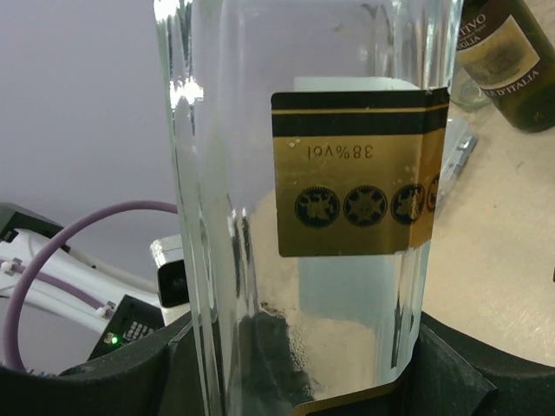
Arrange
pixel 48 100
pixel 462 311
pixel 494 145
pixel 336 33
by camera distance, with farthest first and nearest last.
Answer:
pixel 48 100 > pixel 494 145 > pixel 462 311 > pixel 336 33

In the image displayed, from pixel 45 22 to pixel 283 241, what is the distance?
77.5 cm

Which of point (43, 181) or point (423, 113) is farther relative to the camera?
point (43, 181)

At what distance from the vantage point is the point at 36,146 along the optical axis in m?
0.728

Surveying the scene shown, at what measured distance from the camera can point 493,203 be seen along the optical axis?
40.5 centimetres

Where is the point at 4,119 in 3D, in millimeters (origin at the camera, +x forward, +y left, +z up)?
(699, 472, 155)

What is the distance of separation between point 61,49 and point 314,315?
773mm

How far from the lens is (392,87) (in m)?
0.066

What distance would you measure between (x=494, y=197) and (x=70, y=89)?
2.351 ft

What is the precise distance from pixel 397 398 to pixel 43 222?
1.409ft

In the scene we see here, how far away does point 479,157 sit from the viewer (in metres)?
0.454

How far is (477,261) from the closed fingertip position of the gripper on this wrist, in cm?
31.7

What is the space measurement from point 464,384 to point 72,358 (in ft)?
3.471

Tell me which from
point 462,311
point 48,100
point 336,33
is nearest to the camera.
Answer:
point 336,33

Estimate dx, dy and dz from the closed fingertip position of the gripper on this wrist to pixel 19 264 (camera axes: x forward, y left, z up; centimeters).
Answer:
(23.1, 25.4, -1.6)

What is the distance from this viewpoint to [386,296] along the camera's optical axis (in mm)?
80

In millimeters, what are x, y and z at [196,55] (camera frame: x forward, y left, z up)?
(66, 14, 26)

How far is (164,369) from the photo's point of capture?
0.272ft

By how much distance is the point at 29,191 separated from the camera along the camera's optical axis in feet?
2.460

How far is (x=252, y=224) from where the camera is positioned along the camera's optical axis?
7.6cm

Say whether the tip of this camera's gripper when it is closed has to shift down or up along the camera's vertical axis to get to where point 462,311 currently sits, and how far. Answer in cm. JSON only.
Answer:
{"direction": "down", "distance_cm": 7.0}

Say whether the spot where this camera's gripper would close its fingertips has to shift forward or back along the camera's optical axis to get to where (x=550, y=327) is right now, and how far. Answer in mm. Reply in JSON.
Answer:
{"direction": "forward", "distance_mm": 154}

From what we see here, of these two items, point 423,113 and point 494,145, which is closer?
point 423,113

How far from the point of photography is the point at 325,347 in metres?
0.084

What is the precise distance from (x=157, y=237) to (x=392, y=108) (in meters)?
0.839

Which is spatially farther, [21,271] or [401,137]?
[21,271]

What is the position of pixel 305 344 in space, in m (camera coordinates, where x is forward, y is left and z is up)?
(0.085, -0.007, -0.031)
